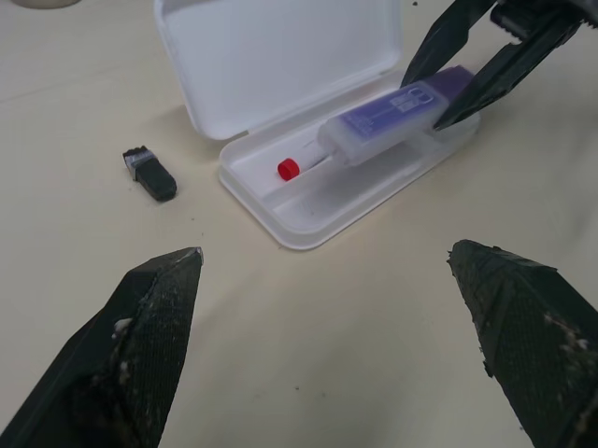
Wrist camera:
The distance from the camera to the red marker at pixel (288, 168) is 23.4 cm.
From the red marker at pixel (288, 168) to the tray at pixel (308, 229) it is 4.5 cm.
The camera is separated from the tray at pixel (308, 229) by 21.6 cm.
By my estimate, pixel (164, 301) is 7.5 cm from the camera.
Measured from the camera, pixel (567, 354) is 6.0 cm away.
Pixel (197, 196) is at a depth of 22.8 cm.
Pixel (381, 22) appears at a camera distance of 29.2 cm.
Going straight from pixel (164, 301) to pixel (381, 22) covers 29.7 cm.
